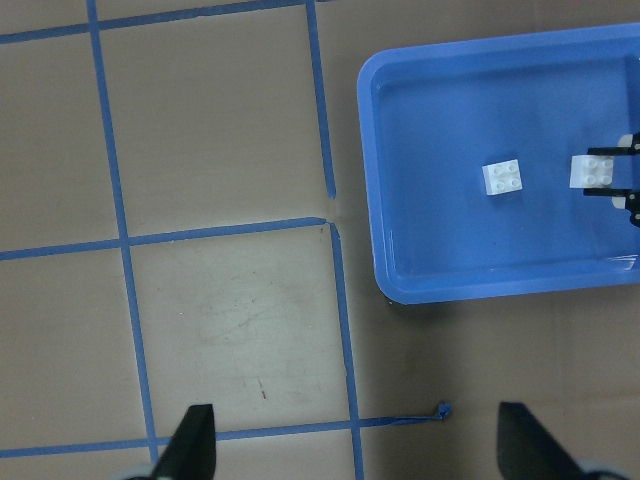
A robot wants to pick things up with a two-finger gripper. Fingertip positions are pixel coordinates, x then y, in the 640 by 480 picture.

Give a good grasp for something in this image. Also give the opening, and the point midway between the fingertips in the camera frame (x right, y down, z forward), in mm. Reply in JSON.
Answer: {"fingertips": [[474, 183], [524, 172]], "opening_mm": 55, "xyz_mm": [193, -70, 508]}

